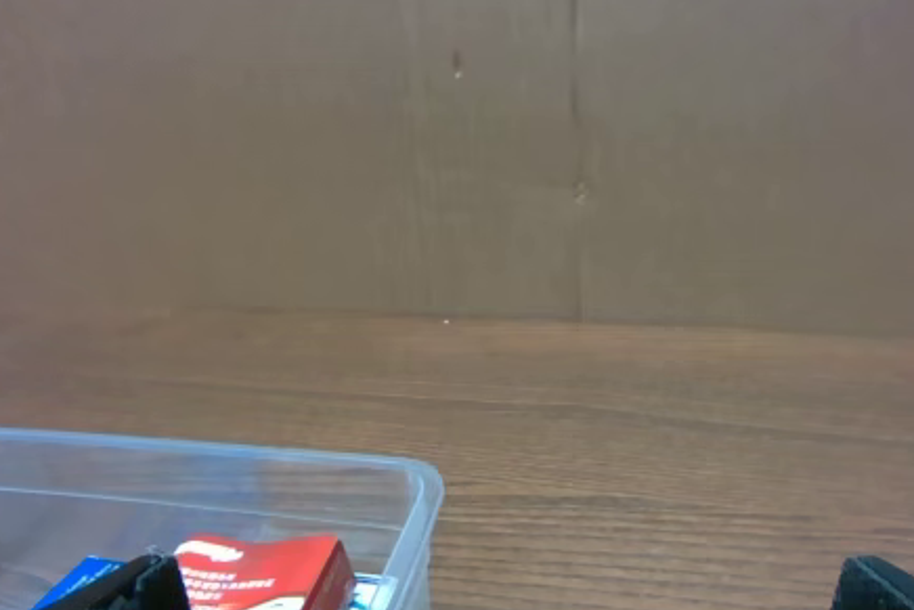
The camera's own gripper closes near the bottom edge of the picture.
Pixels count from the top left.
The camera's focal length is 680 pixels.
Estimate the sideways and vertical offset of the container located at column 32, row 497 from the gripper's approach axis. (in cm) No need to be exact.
left by 24 cm, down by 14 cm
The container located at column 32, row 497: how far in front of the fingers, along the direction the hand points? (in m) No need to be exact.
approximately 0.20 m
